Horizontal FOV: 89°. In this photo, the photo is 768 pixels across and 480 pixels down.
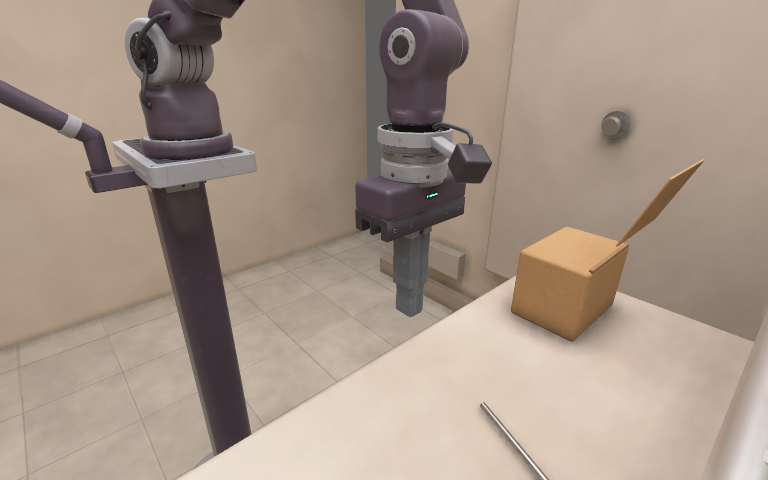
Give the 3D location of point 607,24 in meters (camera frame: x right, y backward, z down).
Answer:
(0.629, -1.105, -0.606)

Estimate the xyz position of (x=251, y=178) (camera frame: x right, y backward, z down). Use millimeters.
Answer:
(-727, -2154, -337)

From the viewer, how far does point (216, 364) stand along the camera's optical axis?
861 millimetres

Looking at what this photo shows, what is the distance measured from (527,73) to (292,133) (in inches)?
53.65

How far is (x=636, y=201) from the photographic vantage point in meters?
1.171

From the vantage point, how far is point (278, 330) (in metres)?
1.785

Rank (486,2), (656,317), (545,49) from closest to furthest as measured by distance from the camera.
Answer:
(656,317)
(545,49)
(486,2)

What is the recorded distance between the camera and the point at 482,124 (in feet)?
5.190

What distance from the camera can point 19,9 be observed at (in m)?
1.387

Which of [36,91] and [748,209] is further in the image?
[36,91]

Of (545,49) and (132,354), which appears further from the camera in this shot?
(132,354)

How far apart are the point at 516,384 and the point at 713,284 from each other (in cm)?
92.7

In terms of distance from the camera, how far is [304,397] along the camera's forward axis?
1428 millimetres

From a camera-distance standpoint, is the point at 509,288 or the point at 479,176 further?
the point at 509,288

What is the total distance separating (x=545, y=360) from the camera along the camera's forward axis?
0.565 meters

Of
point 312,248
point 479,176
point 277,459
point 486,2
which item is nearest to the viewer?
point 479,176

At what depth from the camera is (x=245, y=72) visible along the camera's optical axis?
1962 mm

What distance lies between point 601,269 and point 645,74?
0.801m

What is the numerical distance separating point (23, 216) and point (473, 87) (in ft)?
6.125

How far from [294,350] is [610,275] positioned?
1.340m

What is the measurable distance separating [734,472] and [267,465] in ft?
1.301

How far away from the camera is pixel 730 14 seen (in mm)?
918

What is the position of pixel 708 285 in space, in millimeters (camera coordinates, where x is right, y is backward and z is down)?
(904, -1094, 127)
